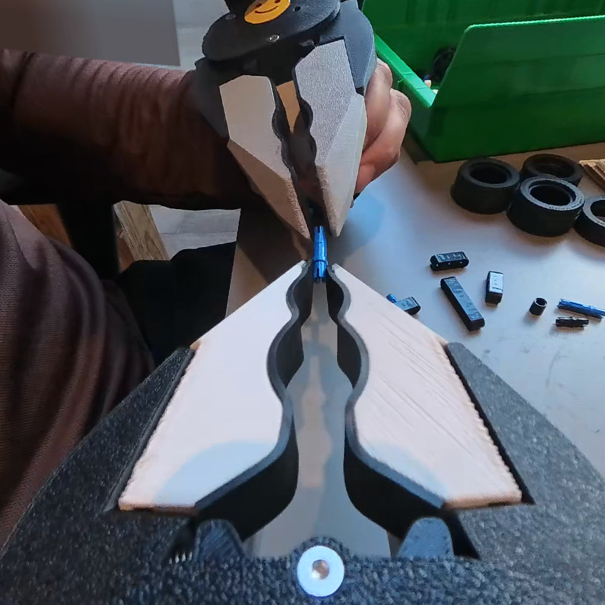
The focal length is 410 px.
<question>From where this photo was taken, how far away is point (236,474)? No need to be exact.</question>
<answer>Somewhere near 7 centimeters.</answer>
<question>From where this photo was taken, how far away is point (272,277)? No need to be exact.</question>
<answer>Somewhere near 26 centimeters.</answer>
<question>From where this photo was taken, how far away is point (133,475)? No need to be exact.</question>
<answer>Somewhere near 7 centimeters.</answer>
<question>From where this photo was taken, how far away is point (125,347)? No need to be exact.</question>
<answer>Somewhere near 28 centimeters.</answer>
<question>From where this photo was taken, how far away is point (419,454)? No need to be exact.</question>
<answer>Somewhere near 7 centimeters.</answer>
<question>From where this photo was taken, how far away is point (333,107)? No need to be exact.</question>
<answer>Somewhere near 17 centimeters.</answer>
